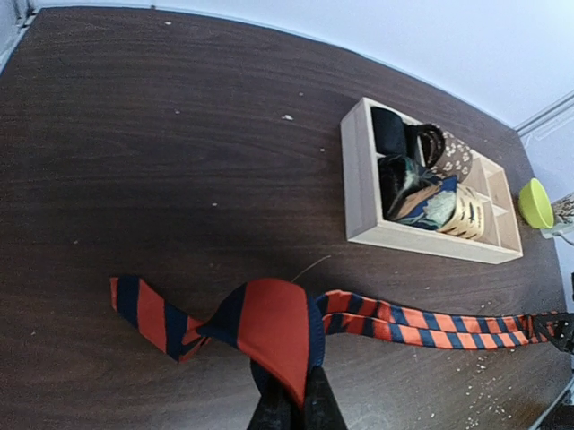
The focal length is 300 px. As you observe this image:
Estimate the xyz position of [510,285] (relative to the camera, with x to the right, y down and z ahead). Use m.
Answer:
(0.380, 0.107, 0.432)

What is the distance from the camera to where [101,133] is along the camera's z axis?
24.3cm

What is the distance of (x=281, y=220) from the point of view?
0.957 feet

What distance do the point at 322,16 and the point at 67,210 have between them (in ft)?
1.41

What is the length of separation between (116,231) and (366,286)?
24.8 centimetres

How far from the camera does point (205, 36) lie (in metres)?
0.33

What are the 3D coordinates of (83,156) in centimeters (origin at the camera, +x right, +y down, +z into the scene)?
(-19.6, -6.3, 22.9)

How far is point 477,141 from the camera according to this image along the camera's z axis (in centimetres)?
53.2

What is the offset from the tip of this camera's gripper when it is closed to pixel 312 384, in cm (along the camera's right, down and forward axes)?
(0.4, -0.8, -1.6)

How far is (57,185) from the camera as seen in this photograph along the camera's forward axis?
212mm

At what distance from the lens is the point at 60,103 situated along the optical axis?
23.0 cm

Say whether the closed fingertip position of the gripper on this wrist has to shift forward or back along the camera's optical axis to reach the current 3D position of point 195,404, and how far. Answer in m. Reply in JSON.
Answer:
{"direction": "forward", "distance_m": 0.114}

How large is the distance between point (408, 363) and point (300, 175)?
243 mm

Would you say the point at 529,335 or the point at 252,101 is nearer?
the point at 252,101

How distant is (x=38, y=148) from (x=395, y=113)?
38.7 centimetres

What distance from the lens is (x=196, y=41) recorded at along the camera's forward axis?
32.3 cm

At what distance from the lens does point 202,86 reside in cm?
30.4

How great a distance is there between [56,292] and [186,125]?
20.0cm

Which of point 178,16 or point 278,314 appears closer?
point 278,314

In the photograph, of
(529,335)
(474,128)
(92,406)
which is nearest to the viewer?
(92,406)

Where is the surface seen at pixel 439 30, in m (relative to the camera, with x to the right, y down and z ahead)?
(0.253, -0.341, 0.413)

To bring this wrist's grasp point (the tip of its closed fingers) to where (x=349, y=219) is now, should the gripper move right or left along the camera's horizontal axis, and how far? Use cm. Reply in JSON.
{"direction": "right", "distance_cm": 5.7}

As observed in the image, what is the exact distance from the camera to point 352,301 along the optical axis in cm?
28.6

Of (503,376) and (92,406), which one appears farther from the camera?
(503,376)

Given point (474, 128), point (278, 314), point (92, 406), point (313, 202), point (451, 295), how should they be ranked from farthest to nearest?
point (474, 128), point (451, 295), point (313, 202), point (92, 406), point (278, 314)

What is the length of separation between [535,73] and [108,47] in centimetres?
83.9

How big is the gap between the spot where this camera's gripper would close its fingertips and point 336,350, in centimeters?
19.5
